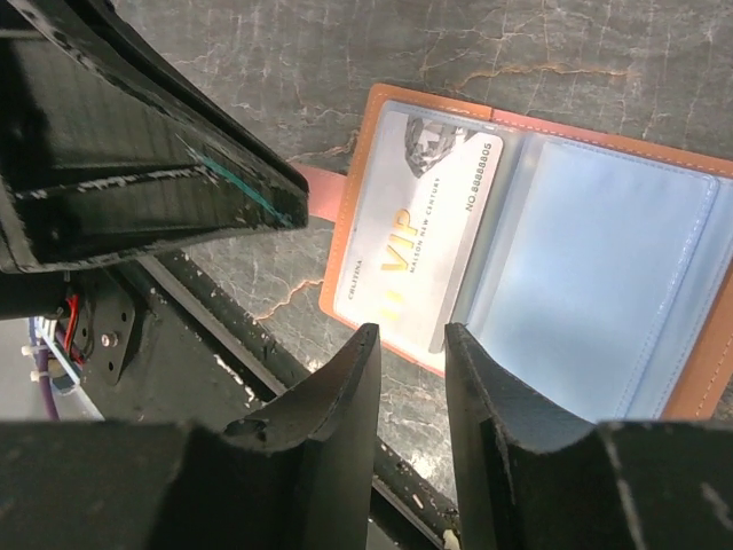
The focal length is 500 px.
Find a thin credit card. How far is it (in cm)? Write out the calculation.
Location: (431, 171)
Opposite edges: (383, 337), (446, 114)
Size in pixels = √((446 - 383)² + (337 - 114)²) = 232 px
True size ≈ 9.3 cm
Depth = focal length × true size / size in pixels = 500 × 9.3 / 232 = 20.0 cm
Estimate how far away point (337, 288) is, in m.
0.225
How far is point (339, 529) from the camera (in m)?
0.072
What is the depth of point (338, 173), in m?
0.224
